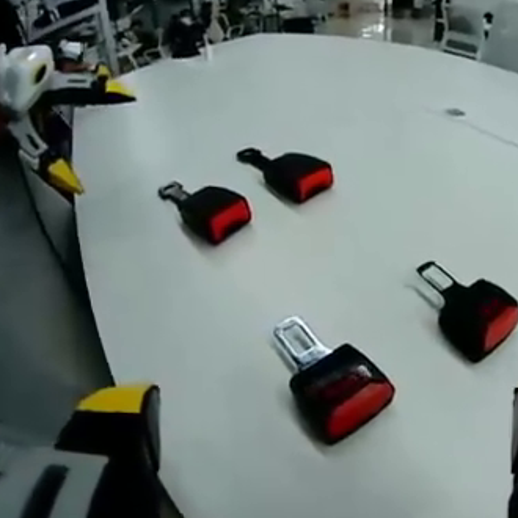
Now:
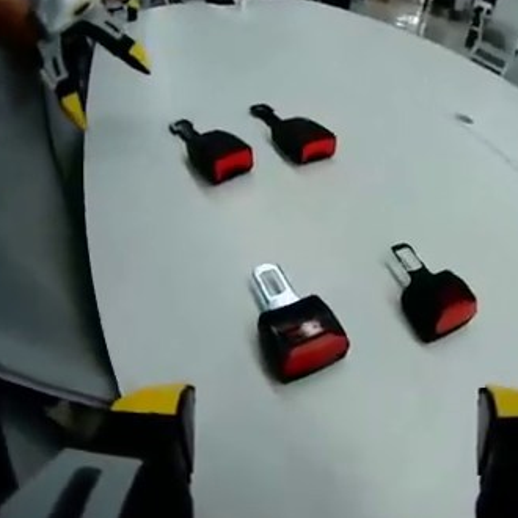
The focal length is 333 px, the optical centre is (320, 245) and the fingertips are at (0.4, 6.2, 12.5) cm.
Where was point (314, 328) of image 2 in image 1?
[354, 381]
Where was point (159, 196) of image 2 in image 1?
[161, 269]
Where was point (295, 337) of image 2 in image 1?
[335, 394]
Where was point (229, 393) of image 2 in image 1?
[276, 462]
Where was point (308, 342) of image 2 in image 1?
[350, 398]
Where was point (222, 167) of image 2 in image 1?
[219, 224]
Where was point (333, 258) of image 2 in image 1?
[354, 294]
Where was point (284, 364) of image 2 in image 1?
[329, 425]
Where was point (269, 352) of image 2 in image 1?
[309, 415]
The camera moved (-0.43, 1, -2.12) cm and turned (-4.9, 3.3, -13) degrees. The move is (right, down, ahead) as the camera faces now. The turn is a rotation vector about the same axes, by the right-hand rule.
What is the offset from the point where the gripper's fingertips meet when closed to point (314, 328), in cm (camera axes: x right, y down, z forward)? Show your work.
Same point in image 1: (354, 381)
Lens distortion: too large to triangulate
Estimated depth ≈ 20.2 cm
Right of the camera ≈ -0.3 cm
Down from the camera ≈ 5.2 cm
Offset = (right, down, depth) - fingertips = (-0.3, 5.2, 20.2) - (0.4, 6.2, 12.5) = (-0.7, -1.0, 7.7) cm
Between the fingers? no
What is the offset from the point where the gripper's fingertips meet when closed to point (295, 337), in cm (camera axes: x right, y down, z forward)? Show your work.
Same point in image 1: (335, 394)
Lens distortion: too large to triangulate
Estimated depth ≈ 19.6 cm
Right of the camera ≈ -1.5 cm
Down from the camera ≈ 5.6 cm
Offset = (right, down, depth) - fingertips = (-1.5, 5.6, 19.6) - (0.4, 6.2, 12.5) = (-1.9, -0.6, 7.1) cm
Between the fingers? no
